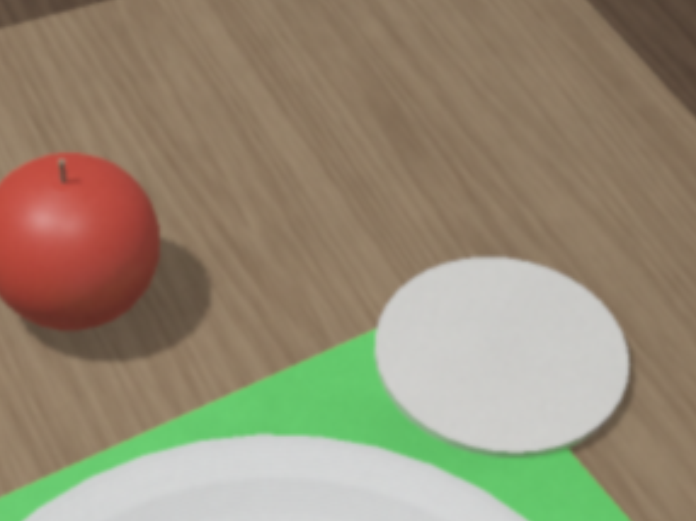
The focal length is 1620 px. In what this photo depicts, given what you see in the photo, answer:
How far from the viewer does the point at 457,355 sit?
0.61 m

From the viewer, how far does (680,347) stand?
0.63 metres

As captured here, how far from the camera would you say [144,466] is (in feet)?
1.81

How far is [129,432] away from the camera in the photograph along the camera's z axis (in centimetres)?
59.0

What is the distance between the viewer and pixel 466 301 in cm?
63.4
